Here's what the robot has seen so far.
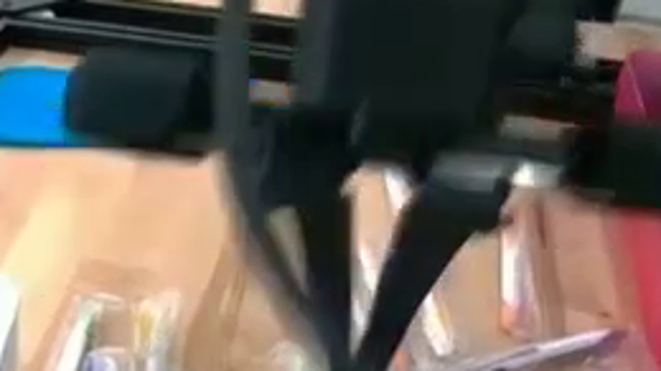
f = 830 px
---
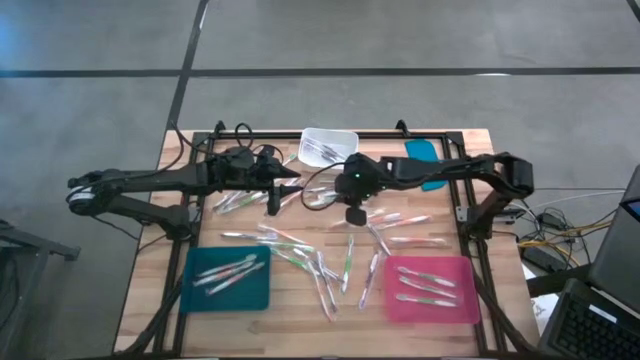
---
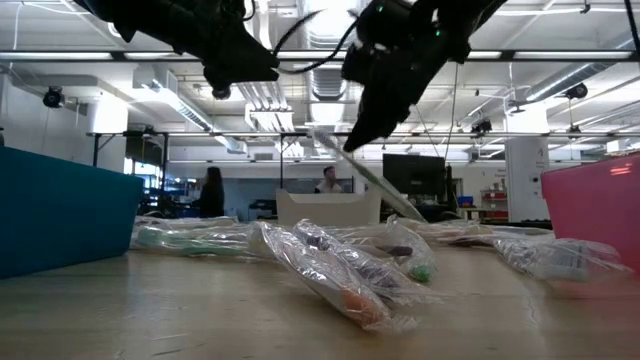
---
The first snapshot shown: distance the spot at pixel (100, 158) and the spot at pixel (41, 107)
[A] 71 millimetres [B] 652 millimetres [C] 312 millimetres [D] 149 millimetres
A
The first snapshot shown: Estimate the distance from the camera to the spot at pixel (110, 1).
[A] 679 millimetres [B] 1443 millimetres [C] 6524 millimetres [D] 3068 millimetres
A
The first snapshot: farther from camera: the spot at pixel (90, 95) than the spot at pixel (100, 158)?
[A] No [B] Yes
A
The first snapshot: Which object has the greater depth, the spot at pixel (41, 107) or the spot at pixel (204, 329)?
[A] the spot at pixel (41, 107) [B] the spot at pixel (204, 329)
A
